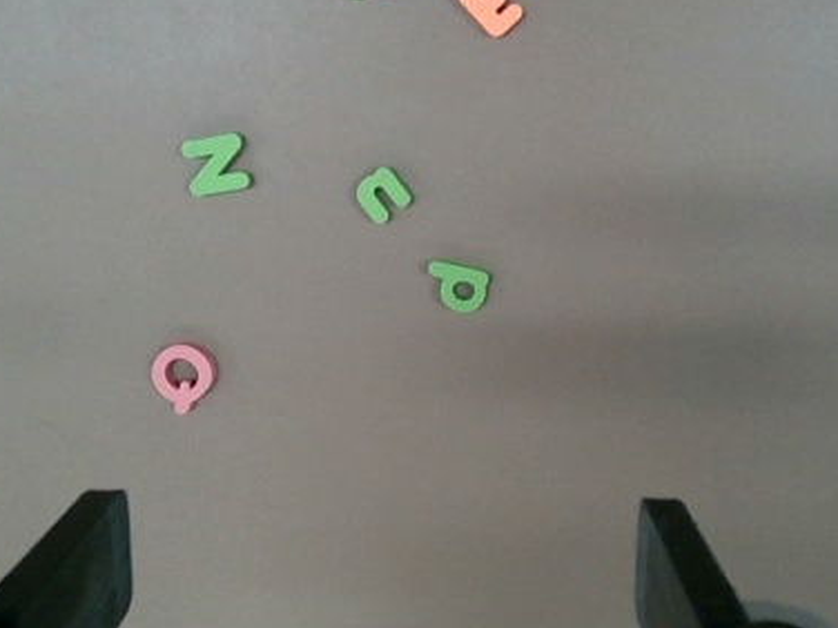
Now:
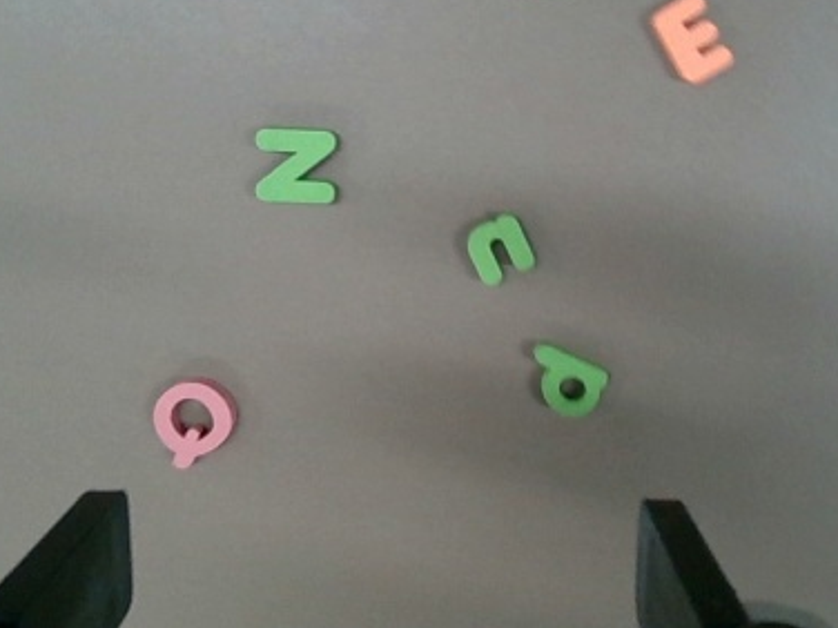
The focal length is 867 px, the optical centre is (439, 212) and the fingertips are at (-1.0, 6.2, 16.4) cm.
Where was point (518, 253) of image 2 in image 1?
[397, 194]
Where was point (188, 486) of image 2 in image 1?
[190, 428]
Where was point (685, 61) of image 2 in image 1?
[488, 21]
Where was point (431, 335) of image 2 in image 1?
[347, 271]
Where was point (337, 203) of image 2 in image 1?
[253, 186]
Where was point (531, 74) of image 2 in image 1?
[375, 57]
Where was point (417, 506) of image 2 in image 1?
[370, 409]
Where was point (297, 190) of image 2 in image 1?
[221, 182]
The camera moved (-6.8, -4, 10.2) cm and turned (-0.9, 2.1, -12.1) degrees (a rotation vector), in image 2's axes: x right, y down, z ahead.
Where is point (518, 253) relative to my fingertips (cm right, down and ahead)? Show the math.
Match in image 1: (397, 194)
Lens distortion: small
Without the rotation = (397, 194) rotated by (0.9, -2.1, 12.1) degrees = (371, 169)
Disparity in x = 371 - 518 = -147 px
Pixels from centre = 371 - 439 = -68 px
Depth = (focal length * move right - pixels from centre * move ahead) / disparity = (867 * (-6.8) - (-68) * 10.2) / (-147) = (-5895.6 - (-693.6)) / (-147) = -5202 / (-147) = 35.4 cm
Right of the camera = (x - centre x) * depth / focal length = (518 - 439) * 35.4 / 867 = 3.2 cm
Down from the camera = (y - centre y) * depth / focal length = (253 - 212) * 35.4 / 867 = 1.7 cm
From the fingertips = (right, down, depth) - fingertips = (3.2, 1.7, 35.4) - (-1.0, 6.2, 16.4) = (4.2, -4.5, 19.0) cm
If I closed now, would that point be between the fingertips? no
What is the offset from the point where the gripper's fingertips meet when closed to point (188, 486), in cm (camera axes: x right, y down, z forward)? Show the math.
Match in image 1: (190, 428)
Lens distortion: small
Without the rotation = (190, 428) rotated by (0.9, -2.1, 12.1) degrees = (117, 355)
Disparity in y = 355 - 486 = -131 px
Pixels from centre = 355 - 212 = 143 px
Depth = (focal length * move down - pixels from centre * move ahead) / disparity = (867 * (-4) - 143 * 10.2) / (-131) = (-3468 - 1458.6) / (-131) = -4926.6 / (-131) = 37.6 cm
Right of the camera: about -11.0 cm
Down from the camera: about 12.0 cm
From the fingertips = (right, down, depth) - fingertips = (-11.0, 12.0, 37.6) - (-1.0, 6.2, 16.4) = (-10.0, 5.8, 21.2) cm
If I closed now, would that point be between the fingertips? no
